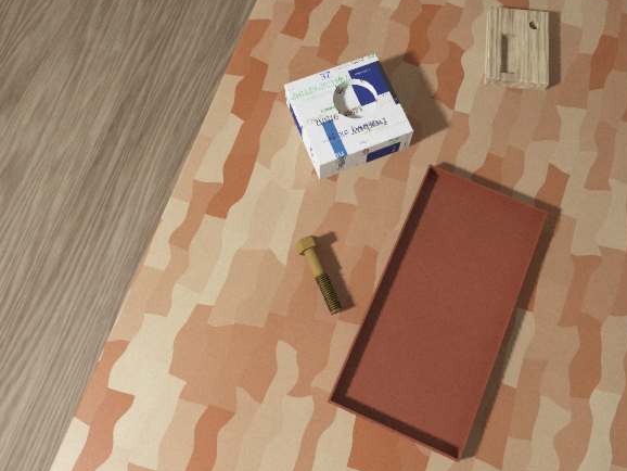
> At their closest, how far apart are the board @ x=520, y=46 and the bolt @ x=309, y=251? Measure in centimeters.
~19.1cm
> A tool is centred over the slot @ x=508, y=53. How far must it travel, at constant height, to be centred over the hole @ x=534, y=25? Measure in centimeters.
~3.6cm
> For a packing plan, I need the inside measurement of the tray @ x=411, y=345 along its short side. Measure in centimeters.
~9.2cm
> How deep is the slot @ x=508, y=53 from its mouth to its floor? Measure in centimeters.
~0.6cm
